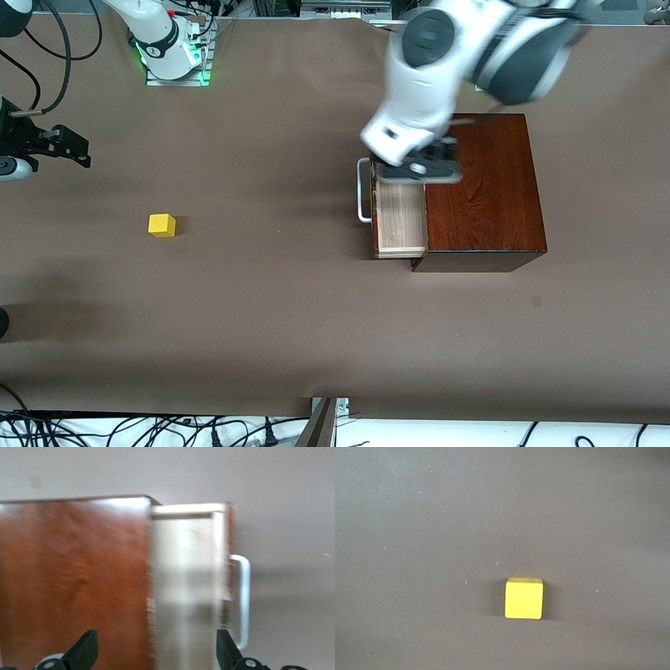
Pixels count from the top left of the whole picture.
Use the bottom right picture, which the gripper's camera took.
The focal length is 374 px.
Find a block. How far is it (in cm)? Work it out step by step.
Pixel: (523, 598)
Edges: (525, 578), (525, 619)
Apparent size = 619 - 578 = 41 px
True size ≈ 5.6 cm
Depth = focal length × true size / apparent size = 374 × 5.6 / 41 = 51.1 cm
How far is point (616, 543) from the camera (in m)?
0.535
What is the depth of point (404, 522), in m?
0.537
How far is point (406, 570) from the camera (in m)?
0.550
